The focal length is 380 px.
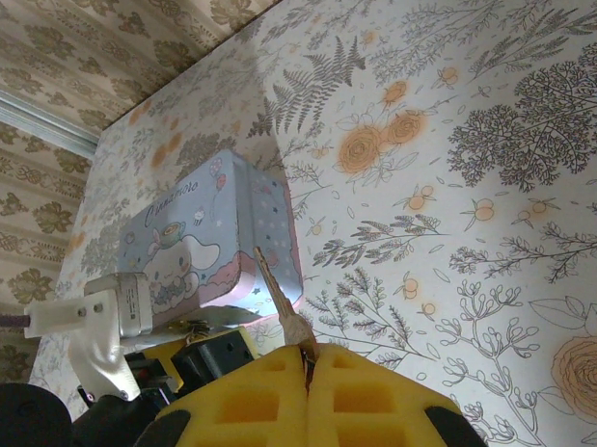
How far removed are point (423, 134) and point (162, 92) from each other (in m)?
0.515

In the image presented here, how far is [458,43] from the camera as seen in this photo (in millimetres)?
292

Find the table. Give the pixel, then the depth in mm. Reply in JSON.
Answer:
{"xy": [492, 234], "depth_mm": 231}

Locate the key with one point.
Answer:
(276, 293)

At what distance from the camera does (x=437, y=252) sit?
25.0 cm

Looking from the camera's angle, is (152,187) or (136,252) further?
(152,187)

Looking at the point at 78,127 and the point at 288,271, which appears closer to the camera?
the point at 288,271

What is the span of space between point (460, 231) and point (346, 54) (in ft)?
0.733

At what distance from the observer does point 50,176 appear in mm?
781

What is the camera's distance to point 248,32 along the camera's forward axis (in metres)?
0.519

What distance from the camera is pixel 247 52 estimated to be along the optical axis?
503mm

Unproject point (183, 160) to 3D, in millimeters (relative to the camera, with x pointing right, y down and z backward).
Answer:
(-158, -87, -519)

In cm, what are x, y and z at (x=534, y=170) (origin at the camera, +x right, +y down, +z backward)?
(14.4, -3.2, -22.6)

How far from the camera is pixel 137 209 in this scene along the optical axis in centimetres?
56.2

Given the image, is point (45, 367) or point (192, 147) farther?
point (45, 367)

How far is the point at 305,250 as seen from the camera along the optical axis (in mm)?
324

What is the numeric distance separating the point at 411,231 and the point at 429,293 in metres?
0.046

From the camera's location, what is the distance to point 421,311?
0.243 metres

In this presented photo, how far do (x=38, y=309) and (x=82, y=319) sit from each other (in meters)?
0.025
